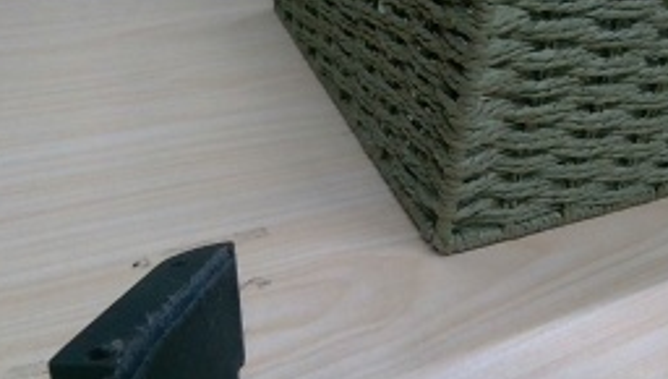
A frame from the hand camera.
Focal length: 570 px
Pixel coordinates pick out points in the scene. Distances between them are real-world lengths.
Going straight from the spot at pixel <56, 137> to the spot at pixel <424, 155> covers 7.0 in.
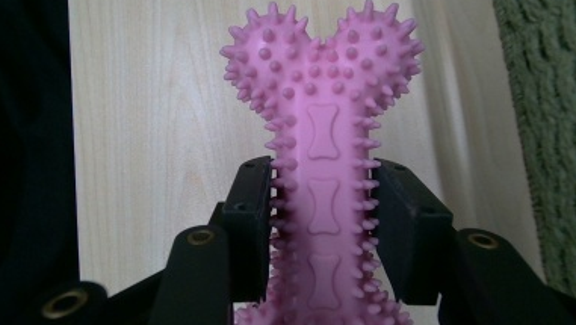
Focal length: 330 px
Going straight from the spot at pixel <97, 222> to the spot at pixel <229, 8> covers 5.7 in.
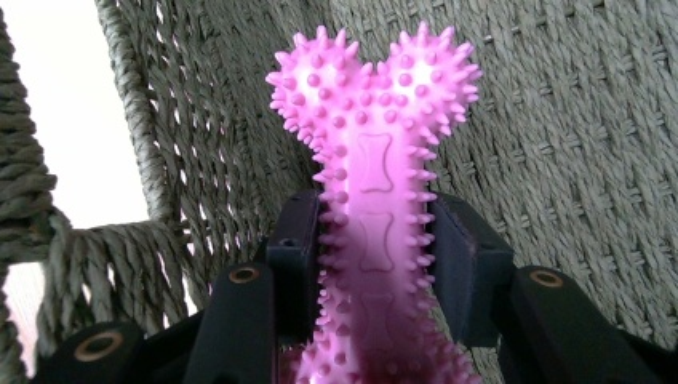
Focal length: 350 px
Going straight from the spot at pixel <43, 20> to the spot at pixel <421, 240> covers 9.2 in.
